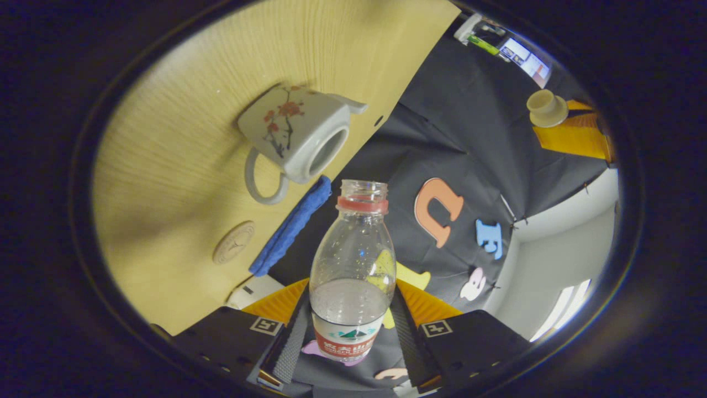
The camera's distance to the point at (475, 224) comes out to 893 mm.
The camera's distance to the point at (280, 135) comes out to 105 mm.
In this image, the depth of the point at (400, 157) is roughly 823 mm.
